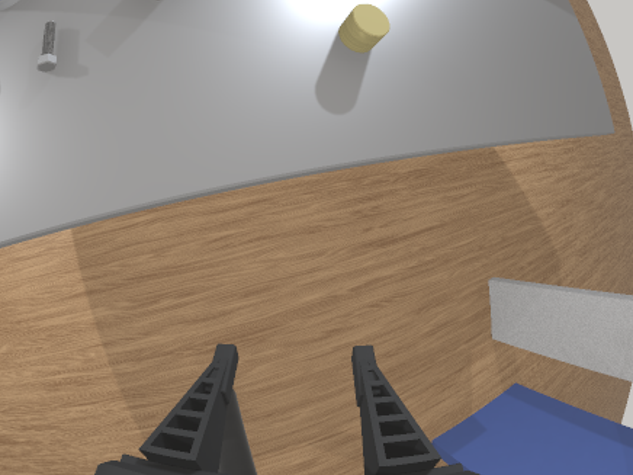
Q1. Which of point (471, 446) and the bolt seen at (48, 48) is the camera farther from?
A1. point (471, 446)

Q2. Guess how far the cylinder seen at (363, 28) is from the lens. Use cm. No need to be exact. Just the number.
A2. 22

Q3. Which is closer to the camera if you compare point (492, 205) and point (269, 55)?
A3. point (269, 55)

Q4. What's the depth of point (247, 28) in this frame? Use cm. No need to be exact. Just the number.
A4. 22

